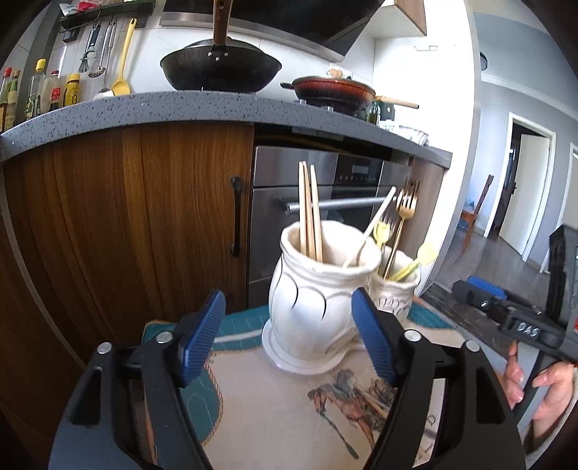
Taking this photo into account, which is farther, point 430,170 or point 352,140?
point 430,170

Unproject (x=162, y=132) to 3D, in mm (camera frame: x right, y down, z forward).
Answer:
(-179, -151, 258)

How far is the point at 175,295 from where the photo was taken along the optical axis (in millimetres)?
384

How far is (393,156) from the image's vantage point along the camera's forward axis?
71.9 centimetres

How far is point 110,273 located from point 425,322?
53.5cm

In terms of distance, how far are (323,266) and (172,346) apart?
10.8 cm

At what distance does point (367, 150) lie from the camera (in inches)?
25.73

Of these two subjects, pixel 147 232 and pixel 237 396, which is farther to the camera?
pixel 147 232

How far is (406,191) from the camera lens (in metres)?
0.26

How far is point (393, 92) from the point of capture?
0.99 m

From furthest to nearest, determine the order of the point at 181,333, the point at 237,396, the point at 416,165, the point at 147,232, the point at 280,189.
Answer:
the point at 416,165, the point at 280,189, the point at 147,232, the point at 237,396, the point at 181,333

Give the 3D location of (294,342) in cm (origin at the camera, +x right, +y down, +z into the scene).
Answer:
(0.8, 9.5, 18.4)

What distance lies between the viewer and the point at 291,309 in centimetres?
16.9

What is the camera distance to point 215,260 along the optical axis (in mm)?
407

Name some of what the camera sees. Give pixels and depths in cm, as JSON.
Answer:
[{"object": "wok", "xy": [220, 72], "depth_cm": 41.1}, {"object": "grey counter", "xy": [180, 105], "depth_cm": 23.4}]

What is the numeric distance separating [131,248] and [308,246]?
0.29 meters

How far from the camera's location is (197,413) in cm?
15.2

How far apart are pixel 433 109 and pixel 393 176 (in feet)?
2.21
